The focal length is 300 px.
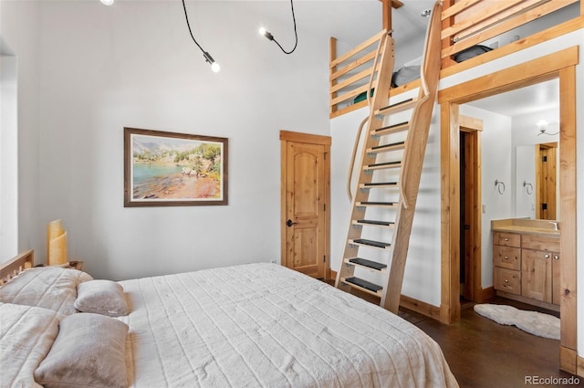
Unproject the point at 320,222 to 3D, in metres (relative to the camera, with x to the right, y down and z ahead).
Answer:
(0.41, 0.40, 4.30)

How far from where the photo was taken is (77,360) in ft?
3.31

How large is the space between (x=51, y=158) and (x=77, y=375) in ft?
8.01

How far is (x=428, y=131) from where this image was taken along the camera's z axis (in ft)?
9.71

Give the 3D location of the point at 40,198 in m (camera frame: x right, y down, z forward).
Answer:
(-2.22, 0.04, 2.68)

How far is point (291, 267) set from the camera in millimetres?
4031

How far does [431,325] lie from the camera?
285cm

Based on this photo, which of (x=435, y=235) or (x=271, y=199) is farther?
(x=271, y=199)

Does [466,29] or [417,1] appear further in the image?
[417,1]

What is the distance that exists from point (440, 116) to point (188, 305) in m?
2.76

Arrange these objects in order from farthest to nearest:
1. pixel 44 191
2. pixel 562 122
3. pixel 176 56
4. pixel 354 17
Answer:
pixel 354 17 > pixel 176 56 > pixel 44 191 > pixel 562 122

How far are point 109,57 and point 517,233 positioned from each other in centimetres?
477

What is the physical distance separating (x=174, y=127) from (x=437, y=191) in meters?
2.79

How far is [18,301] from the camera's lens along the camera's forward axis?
1423 millimetres

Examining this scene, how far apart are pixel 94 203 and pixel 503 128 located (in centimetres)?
485

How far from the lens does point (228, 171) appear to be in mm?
3578

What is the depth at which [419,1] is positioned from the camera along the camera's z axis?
3484 millimetres

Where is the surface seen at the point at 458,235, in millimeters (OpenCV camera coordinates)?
(1617, 408, 2941)

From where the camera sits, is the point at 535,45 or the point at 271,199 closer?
the point at 535,45

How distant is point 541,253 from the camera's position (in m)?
3.32

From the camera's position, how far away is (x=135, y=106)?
10.0ft

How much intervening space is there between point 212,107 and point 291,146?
3.73 feet

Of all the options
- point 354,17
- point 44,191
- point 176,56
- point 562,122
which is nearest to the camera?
point 562,122
